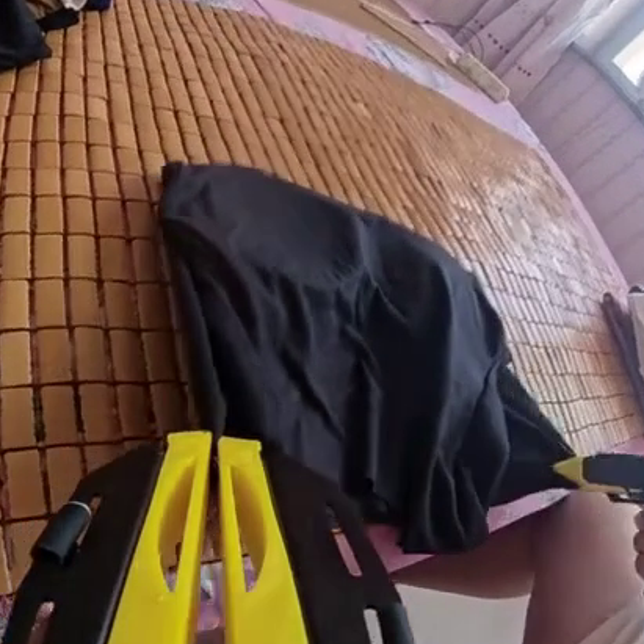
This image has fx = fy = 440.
Compared with point (301, 85), is point (66, 55) closer to the camera?
Yes.
Depth of point (342, 191) from the viewer in m? Just the number.
0.518
Check: point (132, 425) nearer than 0.1 metres to camera?
No.
How far from the camera would you say point (378, 520) is in m? Just the number.
0.302
Looking at this photo, what's the depth of point (68, 245) in m? Just the number.
0.284
How far is point (132, 425) to point (66, 55) in m? Just the number.
0.439
